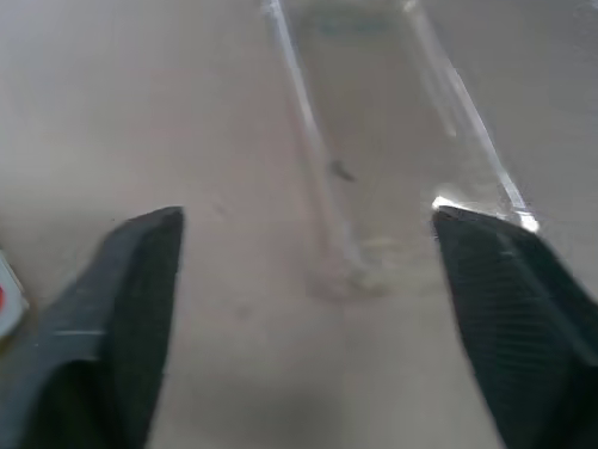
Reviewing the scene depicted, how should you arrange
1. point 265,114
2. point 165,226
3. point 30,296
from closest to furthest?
point 165,226 < point 30,296 < point 265,114

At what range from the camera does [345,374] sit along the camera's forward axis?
0.120m

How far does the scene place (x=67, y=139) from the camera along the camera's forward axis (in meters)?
0.143

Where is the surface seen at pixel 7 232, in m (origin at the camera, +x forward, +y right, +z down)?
(0.125, -0.081, 0.002)

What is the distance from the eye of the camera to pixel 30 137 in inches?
5.53

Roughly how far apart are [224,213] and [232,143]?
0.026 metres

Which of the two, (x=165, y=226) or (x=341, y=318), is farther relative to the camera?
(x=341, y=318)

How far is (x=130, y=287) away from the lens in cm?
6.7

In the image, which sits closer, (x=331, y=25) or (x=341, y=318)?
(x=341, y=318)

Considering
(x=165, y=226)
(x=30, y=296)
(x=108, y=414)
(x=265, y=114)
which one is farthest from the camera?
(x=265, y=114)

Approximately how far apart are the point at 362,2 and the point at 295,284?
129mm

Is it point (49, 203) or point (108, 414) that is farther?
point (49, 203)

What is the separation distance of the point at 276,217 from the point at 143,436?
8.1cm

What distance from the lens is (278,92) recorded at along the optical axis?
0.545ft

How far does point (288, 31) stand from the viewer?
18.1cm

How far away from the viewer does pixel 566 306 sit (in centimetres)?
6.7

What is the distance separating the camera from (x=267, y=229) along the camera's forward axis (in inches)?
5.52

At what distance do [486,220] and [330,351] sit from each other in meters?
0.055

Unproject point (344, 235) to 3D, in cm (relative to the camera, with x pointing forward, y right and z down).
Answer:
(14.3, 1.3, 0.3)

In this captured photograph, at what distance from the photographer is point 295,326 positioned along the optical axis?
0.415 ft

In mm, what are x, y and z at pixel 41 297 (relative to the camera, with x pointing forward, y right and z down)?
(119, -67, 19)

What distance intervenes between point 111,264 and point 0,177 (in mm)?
90

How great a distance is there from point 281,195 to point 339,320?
0.043 m
